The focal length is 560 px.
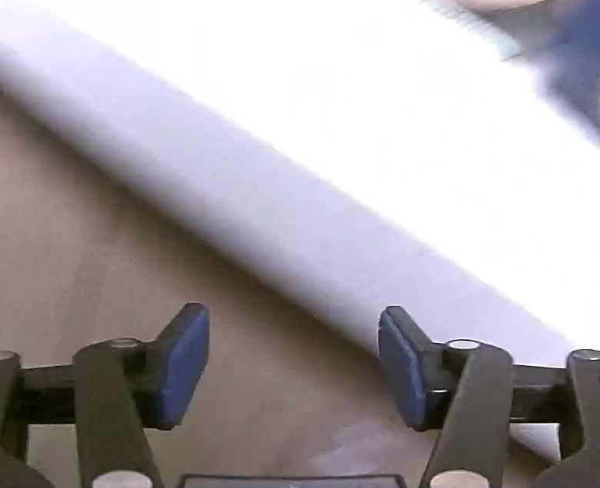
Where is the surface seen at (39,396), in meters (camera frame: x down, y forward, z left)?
(0.026, 0.086, 0.043)

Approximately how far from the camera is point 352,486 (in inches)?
2.43

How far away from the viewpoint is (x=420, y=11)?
59.8cm

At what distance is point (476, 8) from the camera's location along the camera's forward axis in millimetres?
594

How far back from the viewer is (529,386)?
89 millimetres

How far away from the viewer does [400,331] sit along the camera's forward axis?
0.119 meters

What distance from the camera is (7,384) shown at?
79mm

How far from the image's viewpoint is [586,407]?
0.241 feet

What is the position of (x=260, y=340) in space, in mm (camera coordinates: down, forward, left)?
(43, 251, 17)

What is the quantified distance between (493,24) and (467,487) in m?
0.636

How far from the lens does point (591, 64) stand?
46.1 cm

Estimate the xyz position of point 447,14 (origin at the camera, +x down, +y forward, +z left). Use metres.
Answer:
(-0.262, 0.610, -0.173)

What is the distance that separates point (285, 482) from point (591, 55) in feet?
1.715

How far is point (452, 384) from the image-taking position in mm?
98
